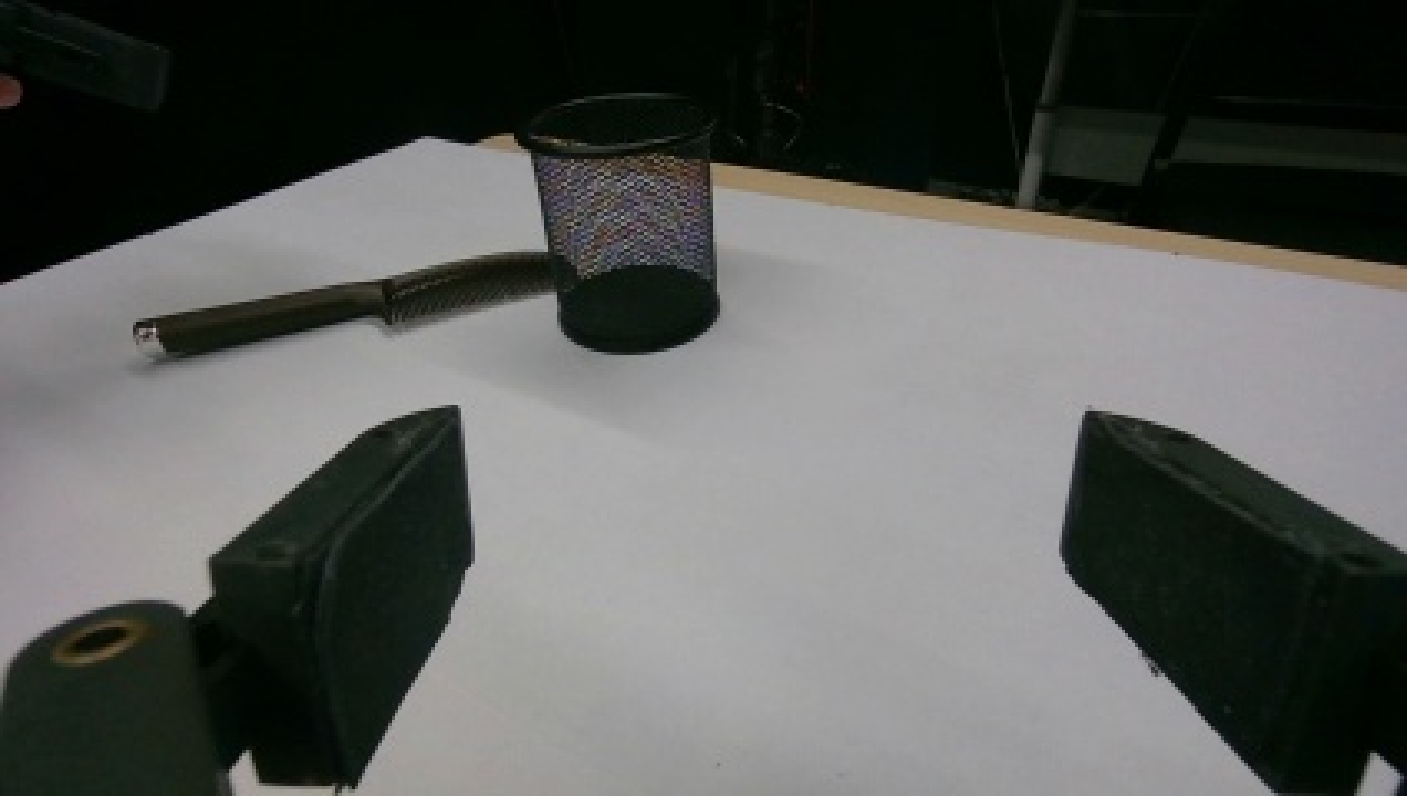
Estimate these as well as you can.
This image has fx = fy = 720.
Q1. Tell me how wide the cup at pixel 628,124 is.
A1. 0.074 m

